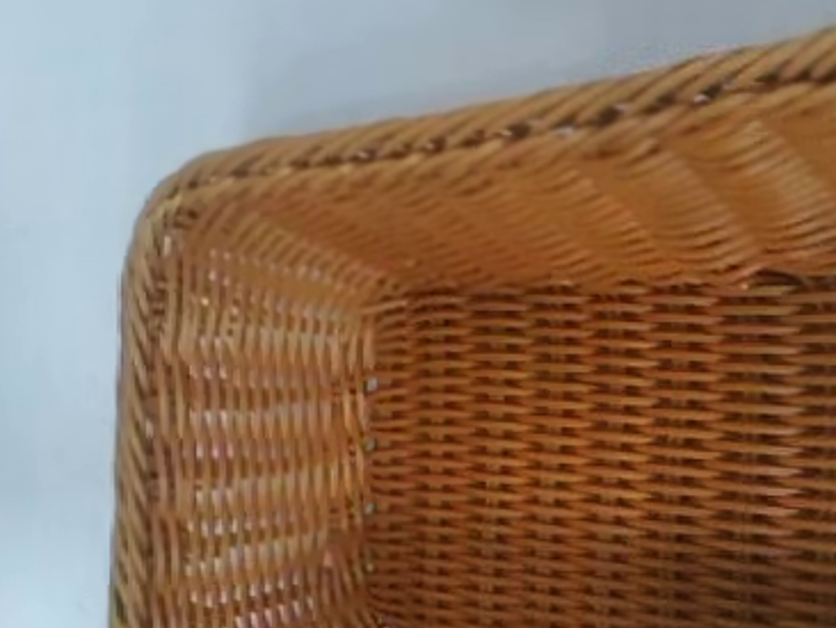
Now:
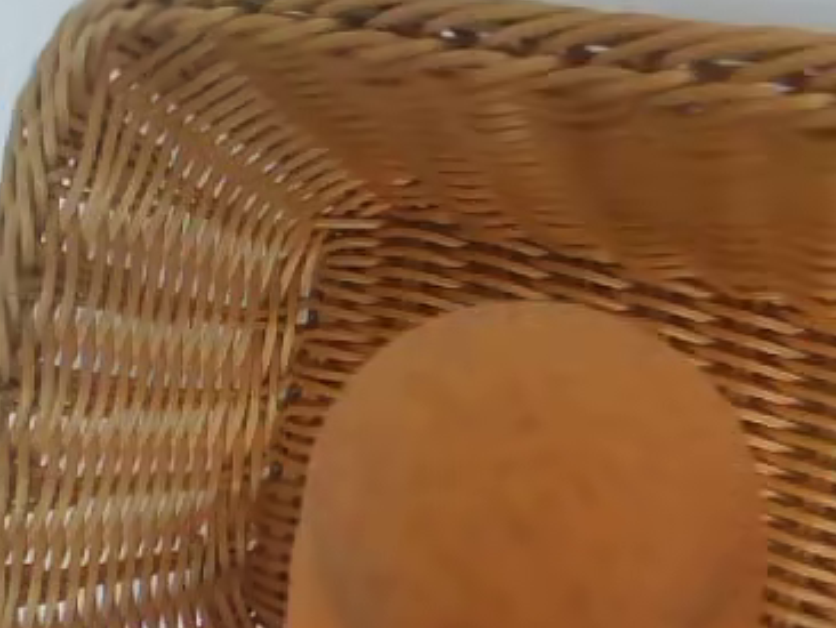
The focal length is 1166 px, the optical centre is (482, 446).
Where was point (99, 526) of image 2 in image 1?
[242, 568]
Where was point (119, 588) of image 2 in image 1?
[269, 612]
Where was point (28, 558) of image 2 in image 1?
[192, 598]
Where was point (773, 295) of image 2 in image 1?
[687, 277]
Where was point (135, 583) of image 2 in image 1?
[280, 607]
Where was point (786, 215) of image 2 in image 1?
[640, 216]
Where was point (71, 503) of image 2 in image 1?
[216, 554]
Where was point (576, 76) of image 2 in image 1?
[439, 160]
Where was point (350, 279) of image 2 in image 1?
[397, 347]
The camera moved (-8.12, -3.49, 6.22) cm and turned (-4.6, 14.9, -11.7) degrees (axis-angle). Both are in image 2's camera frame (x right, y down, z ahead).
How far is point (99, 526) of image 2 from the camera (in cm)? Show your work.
Same point in image 1: (242, 568)
Lens distortion: small
With the camera's turn undone = (242, 568) rotated by (4.6, -14.9, 11.7) degrees = (-109, 392)
Parallax in x = -109 − 99 = -208 px
Pixels from centre = -109 − 482 = -591 px
Depth = (focal length × move right − pixels from centre × move ahead) ÷ parallax = (1166 × (-8.12) − (-591) × 6.22) ÷ (-208) = (-9467.92 − (-3676.02)) ÷ (-208) = -5791.9 ÷ (-208) = 27.8 cm
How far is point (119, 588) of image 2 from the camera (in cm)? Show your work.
Same point in image 1: (269, 612)
Lens distortion: small
With the camera's turn undone = (269, 612) rotated by (4.6, -14.9, 11.7) degrees = (-86, 445)
Parallax in x = -86 − 119 = -205 px
Pixels from centre = -86 − 482 = -568 px
Depth = (focal length × move right − pixels from centre × move ahead) ÷ parallax = (1166 × (-8.12) − (-568) × 6.22) ÷ (-205) = (-9467.92 − (-3532.96)) ÷ (-205) = -5934.96 ÷ (-205) = 29.0 cm
